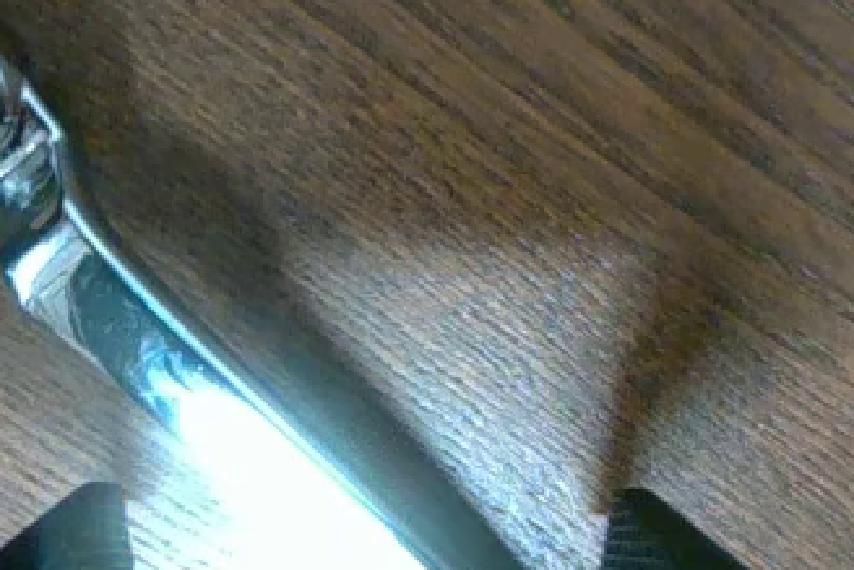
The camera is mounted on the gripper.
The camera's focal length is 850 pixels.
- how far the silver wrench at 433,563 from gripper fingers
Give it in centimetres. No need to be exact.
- I estimate 1 cm.
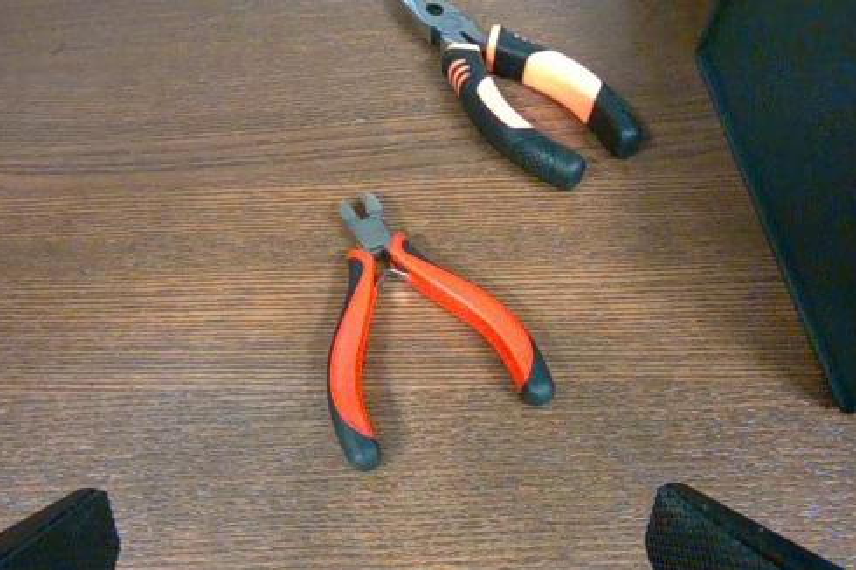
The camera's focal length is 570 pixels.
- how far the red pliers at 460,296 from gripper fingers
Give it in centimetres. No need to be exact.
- I estimate 12 cm.
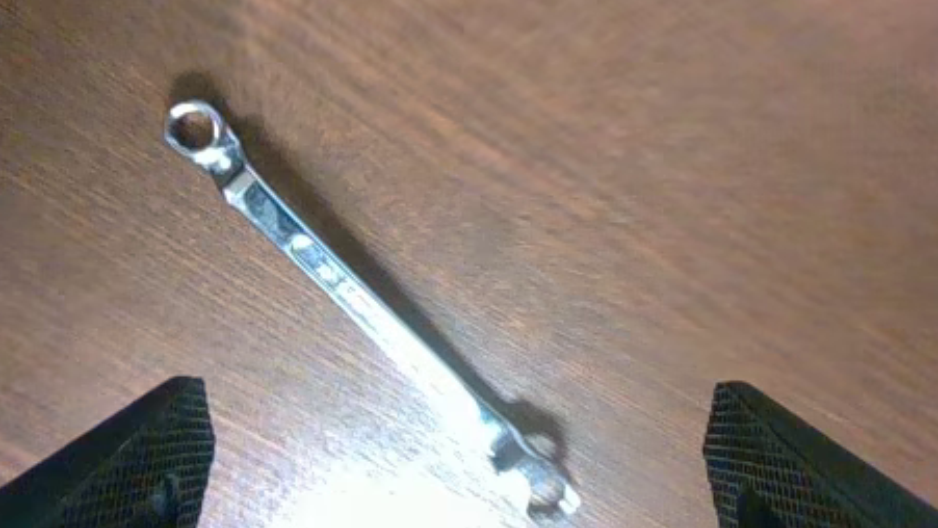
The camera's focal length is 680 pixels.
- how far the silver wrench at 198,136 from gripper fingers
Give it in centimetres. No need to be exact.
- I estimate 13 cm.
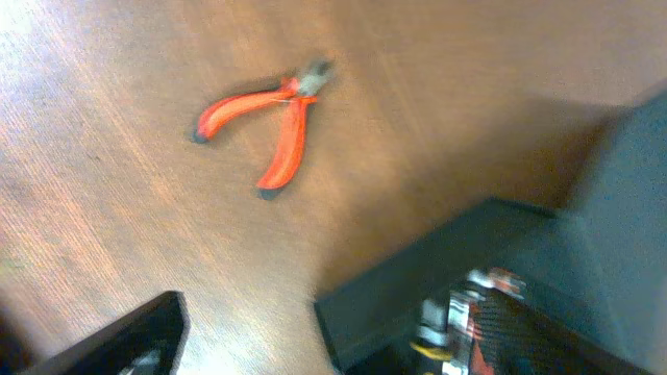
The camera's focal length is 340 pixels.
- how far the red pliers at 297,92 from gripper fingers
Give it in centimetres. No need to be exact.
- I estimate 18 cm.
